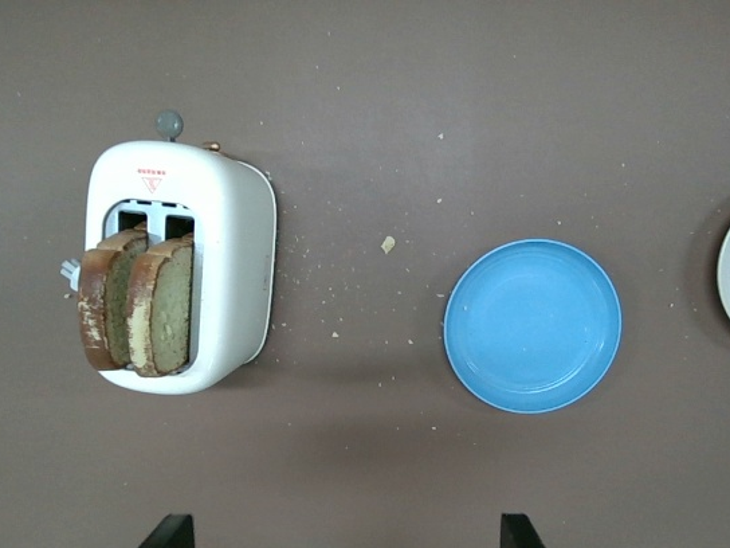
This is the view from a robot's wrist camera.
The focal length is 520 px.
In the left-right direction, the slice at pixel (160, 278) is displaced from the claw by 15.6 centimeters to the left.
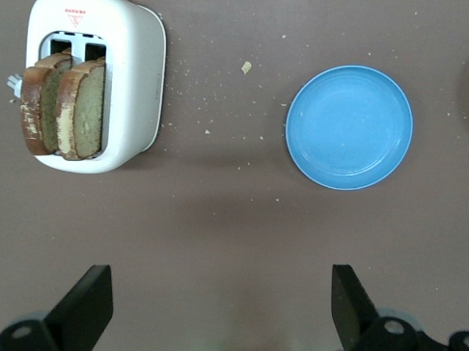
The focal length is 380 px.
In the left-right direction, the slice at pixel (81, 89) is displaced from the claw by 16.1 centimeters to the left.
